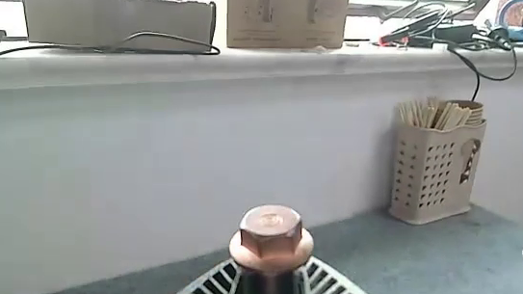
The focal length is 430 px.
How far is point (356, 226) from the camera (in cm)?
69.2
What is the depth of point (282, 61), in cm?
52.5
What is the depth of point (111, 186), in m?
0.501
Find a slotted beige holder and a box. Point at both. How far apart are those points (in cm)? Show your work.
Slotted beige holder: at (436, 160), depth ~ 65.0 cm
Box: at (289, 8), depth ~ 54.9 cm
Offset across the image ~ 28.8 cm
Depth offset = 65.0 - 54.9 = 10.1 cm
Total distance = sqrt(offset across the image**2 + depth offset**2) = sqrt(28.8**2 + 10.1**2) = 30.5 cm
